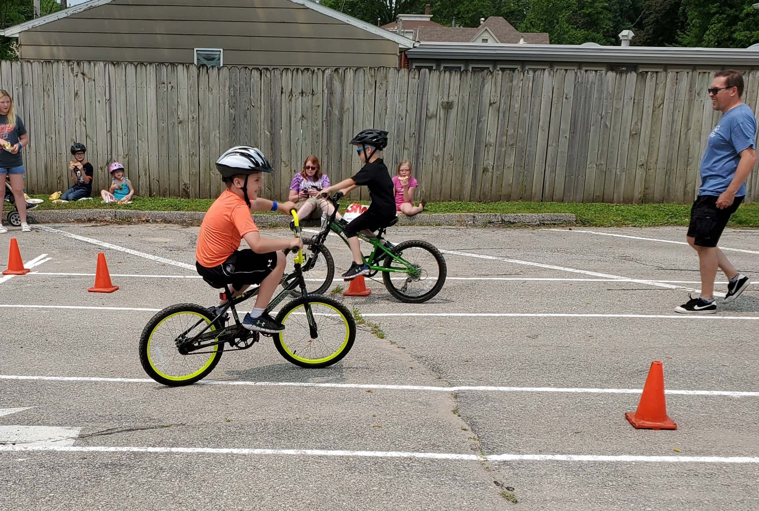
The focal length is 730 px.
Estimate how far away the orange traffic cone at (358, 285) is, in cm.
827.3
